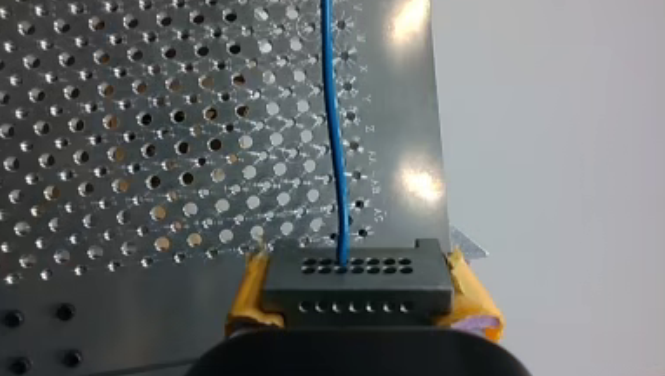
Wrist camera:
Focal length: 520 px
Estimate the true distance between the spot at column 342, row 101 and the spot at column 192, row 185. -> Approx. 0.112 m
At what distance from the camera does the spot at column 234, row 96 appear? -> Approx. 0.340 m
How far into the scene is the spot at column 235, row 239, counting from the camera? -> Approx. 0.344 m
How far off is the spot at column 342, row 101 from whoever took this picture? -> Approx. 0.349 m
